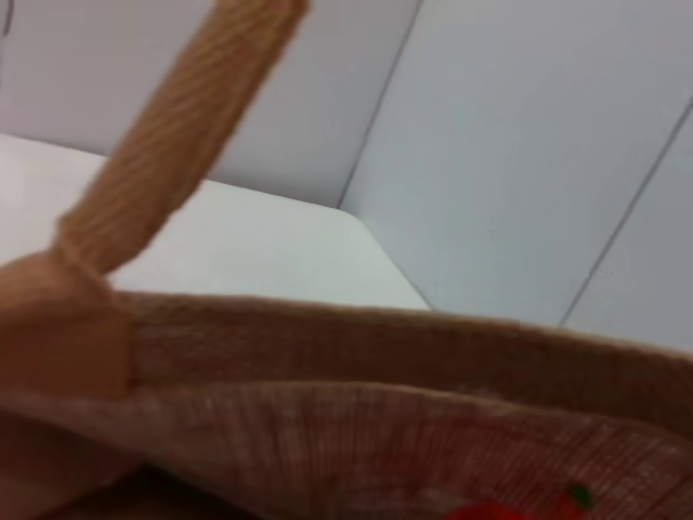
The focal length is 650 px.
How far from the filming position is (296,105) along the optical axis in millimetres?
769

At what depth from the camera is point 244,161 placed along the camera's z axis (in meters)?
0.778

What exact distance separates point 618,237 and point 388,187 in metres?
0.337

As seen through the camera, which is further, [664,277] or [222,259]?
[222,259]

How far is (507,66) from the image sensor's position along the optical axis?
1.968 ft

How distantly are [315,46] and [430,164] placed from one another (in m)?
0.195

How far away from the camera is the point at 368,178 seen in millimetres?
806

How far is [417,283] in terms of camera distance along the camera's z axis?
67.5cm

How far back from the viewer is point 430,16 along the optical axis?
73.7 centimetres

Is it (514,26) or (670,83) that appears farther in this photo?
(514,26)

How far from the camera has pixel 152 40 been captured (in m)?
0.680

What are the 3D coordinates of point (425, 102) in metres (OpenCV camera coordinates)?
(0.077, -0.174, 0.716)

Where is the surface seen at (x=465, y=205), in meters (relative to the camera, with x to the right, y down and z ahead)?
(0.106, -0.054, 0.624)

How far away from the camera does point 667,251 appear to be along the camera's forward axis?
1.390ft

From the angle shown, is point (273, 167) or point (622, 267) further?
point (273, 167)

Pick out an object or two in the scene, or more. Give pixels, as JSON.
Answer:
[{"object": "orange", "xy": [498, 511]}]

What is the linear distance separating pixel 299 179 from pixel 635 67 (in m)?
0.439

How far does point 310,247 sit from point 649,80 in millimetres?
346
